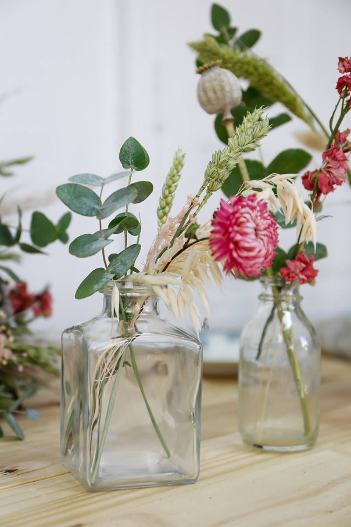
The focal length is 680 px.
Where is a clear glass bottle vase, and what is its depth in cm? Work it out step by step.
Position in the image: (131, 395)
Edge pixels: (129, 283), (131, 487)
Size in the image = sqrt((131 - 129)**2 + (487 - 283)**2) = 204 px
Actual size ~ 10.8 cm
Distance from the camera = focal length * actual size / size in the image = 680 * 10.8 / 204 = 36.0 cm
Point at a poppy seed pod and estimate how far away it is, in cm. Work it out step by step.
Position in the image: (218, 89)
Edge pixels: (209, 63), (228, 117)
Size in the image = sqrt((228 - 209)**2 + (117 - 63)**2) = 57 px
Actual size ~ 3.6 cm
Distance from the camera = focal length * actual size / size in the image = 680 * 3.6 / 57 = 42.9 cm
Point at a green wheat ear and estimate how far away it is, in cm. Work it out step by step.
Position in the image: (255, 74)
Edge pixels: (191, 42), (313, 118)
Size in the image = sqrt((313 - 191)**2 + (118 - 42)**2) = 144 px
Actual size ~ 9.8 cm
Distance from the camera = focal length * actual size / size in the image = 680 * 9.8 / 144 = 46.3 cm
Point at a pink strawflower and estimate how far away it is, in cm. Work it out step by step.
Position in the image: (244, 235)
Edge pixels: (240, 196), (247, 279)
Size in the image = sqrt((247 - 240)**2 + (279 - 196)**2) = 83 px
Actual size ~ 3.8 cm
Distance from the camera = focal length * actual size / size in the image = 680 * 3.8 / 83 = 31.1 cm
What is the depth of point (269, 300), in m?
0.426
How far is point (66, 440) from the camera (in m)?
0.382
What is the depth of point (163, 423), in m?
0.365
